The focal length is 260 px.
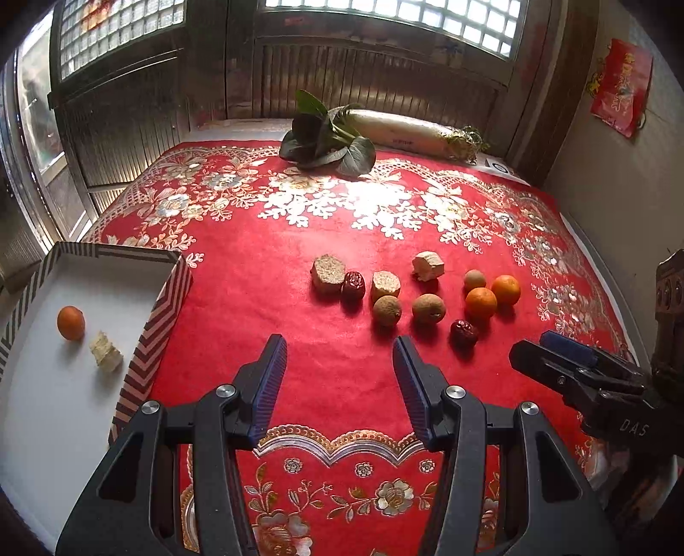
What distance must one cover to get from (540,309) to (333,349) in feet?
0.824

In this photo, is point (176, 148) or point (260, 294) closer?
point (260, 294)

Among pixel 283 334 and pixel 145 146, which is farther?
pixel 145 146

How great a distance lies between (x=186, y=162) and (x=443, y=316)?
0.452 metres

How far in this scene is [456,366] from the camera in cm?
19.7

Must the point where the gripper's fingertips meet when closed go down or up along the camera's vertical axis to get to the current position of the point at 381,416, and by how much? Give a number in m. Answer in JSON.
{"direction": "down", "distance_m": 0.061}

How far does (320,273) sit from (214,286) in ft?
0.320

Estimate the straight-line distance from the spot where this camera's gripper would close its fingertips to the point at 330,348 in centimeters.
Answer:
7.0

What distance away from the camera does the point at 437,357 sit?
20.1 cm

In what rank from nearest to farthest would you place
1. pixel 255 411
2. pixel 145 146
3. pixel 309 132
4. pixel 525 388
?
1. pixel 255 411
2. pixel 525 388
3. pixel 309 132
4. pixel 145 146

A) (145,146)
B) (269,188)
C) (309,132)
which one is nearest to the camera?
(269,188)

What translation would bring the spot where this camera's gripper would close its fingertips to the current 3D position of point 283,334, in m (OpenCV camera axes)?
(-0.043, 0.008, 0.070)

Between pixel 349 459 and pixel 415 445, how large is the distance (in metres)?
0.047

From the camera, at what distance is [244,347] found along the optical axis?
18.8cm

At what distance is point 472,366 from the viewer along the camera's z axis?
0.648 feet

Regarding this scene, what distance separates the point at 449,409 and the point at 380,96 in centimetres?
68.0

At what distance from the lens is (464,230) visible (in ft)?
1.047

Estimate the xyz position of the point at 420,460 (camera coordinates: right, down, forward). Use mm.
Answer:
(57, 125, 145)

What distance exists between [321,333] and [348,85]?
1.974ft

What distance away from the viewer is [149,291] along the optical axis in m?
0.201

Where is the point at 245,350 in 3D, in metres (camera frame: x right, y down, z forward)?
(-0.071, 0.053, 0.187)

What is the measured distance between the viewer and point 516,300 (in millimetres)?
231

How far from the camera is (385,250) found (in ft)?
0.905

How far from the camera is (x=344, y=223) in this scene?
0.296m

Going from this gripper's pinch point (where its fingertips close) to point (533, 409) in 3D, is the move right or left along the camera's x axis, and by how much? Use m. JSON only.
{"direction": "right", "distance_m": 0.065}

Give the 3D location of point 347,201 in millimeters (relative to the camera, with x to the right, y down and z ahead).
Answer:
(11, -99, 324)
